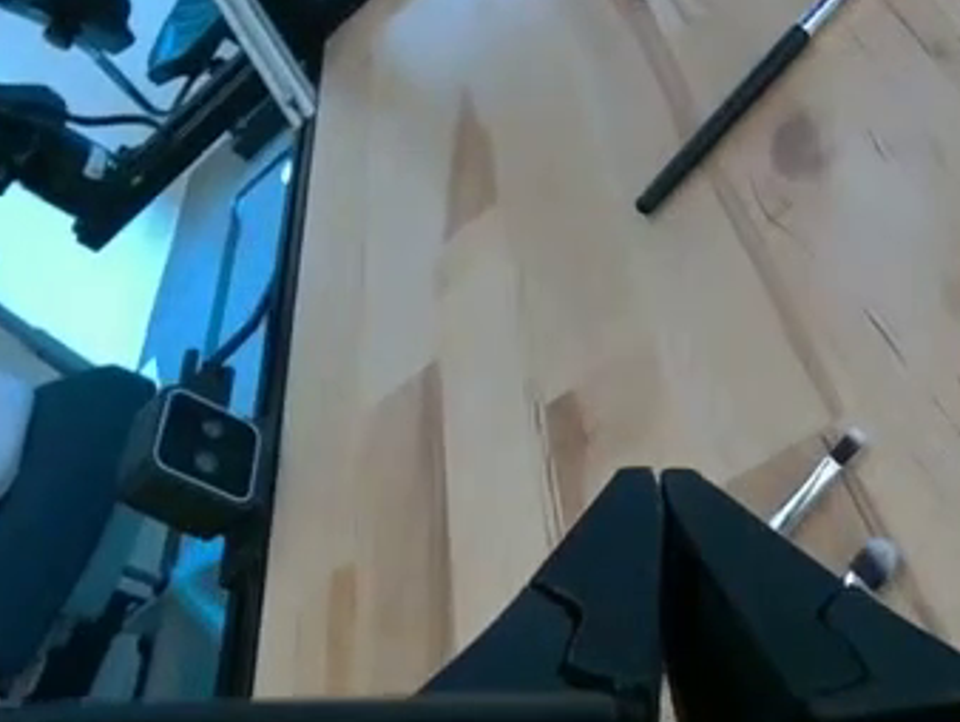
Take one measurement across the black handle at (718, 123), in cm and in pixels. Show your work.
Physical span ≈ 8.3 cm
Endpoints: (640, 211), (802, 32)
Span in the image = √((802 − 640)² + (211 − 32)²) = 241 px
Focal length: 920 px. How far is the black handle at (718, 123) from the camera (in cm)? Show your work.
Depth = focal length × physical span ÷ span in the image = 920 × 8.3 ÷ 241 = 31.7 cm
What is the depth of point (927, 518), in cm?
20.1
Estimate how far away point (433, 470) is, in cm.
32.2
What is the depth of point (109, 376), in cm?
150.8
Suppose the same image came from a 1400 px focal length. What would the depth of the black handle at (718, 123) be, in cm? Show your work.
Depth = focal length × physical span ÷ span in the image = 1400 × 8.3 ÷ 241 = 48.2 cm
